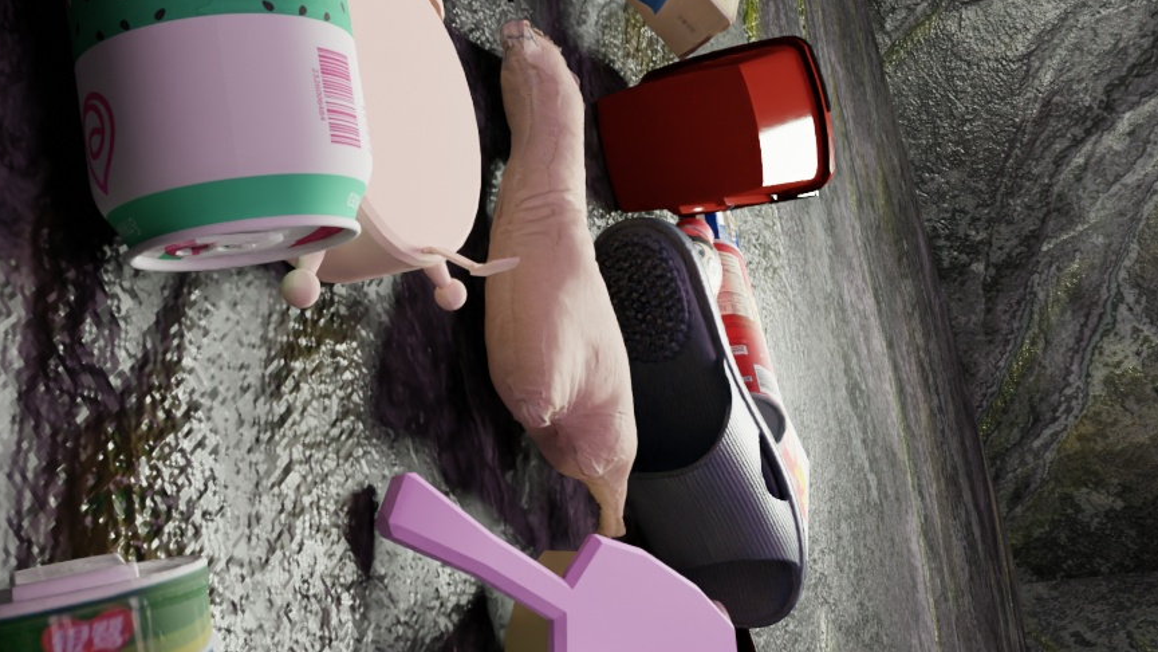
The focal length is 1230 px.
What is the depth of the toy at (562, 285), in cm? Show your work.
Edges: (510, 21), (598, 534)
True size across the line of sight ≈ 29.0 cm
Size in the image = √((598 − 510)² + (534 − 21)²) = 520 px
Depth = focal length × true size ÷ size in the image = 1230 × 29.0 ÷ 520 = 68.6 cm
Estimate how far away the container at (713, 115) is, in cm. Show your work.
Edges: (602, 152), (828, 106)
True size across the line of sight ≈ 17.3 cm
Size in the image = √((828 − 602)² + (152 − 106)²) = 231 px
Depth = focal length × true size ÷ size in the image = 1230 × 17.3 ÷ 231 = 92.1 cm
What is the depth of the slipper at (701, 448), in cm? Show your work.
Edges: (688, 233), (737, 627)
True size across the line of sight ≈ 24.0 cm
Size in the image = √((737 − 688)² + (627 − 233)²) = 397 px
Depth = focal length × true size ÷ size in the image = 1230 × 24.0 ÷ 397 = 74.4 cm
